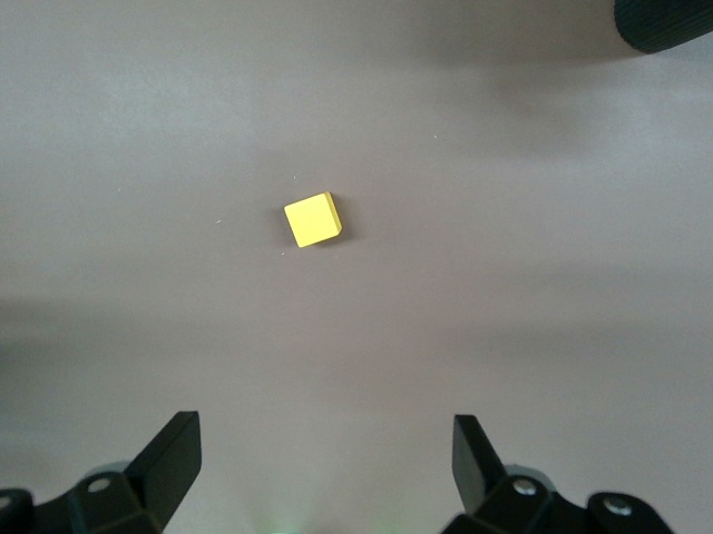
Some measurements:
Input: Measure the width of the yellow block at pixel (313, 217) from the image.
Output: 2.1 in
